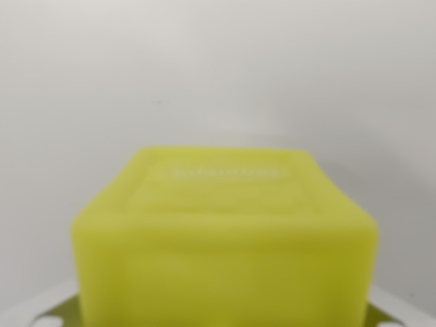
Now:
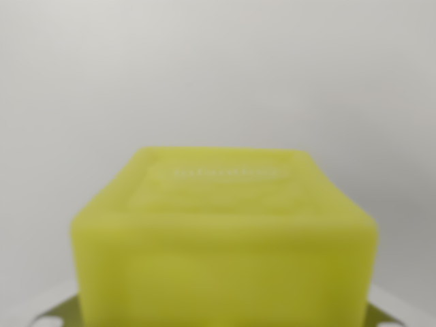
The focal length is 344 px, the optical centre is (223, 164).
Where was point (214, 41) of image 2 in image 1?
[205, 14]
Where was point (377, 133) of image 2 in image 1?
out of view
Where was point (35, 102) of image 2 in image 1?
out of view
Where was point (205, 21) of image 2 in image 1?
out of view
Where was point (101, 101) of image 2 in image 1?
out of view
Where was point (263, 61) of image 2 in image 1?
[304, 56]
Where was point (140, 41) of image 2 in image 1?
[52, 15]
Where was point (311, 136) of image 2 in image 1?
[393, 200]
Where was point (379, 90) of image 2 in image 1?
out of view
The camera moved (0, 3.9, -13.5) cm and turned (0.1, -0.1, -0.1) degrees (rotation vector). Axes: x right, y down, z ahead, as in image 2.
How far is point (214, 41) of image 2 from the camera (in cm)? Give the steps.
In image 1: (205, 14)
Lens distortion: small
Without the rotation = (205, 14) rotated by (-0.1, 0.1, 0.1) degrees = (206, 15)
Shift in y = 15 − 41 = -26 px
Pixels from centre = 15 − 164 = -149 px
Depth = (focal length × move down − pixels from centre × move ahead) / shift = (344 × 3.9 − (-149) × (-13.5)) / (-26) = (1341.6 − 2011.5) / (-26) = -669.9 / (-26) = 25.8 cm
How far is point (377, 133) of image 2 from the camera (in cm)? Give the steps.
In image 1: out of view, so can't triangulate
Depth ≈ 27.8 cm
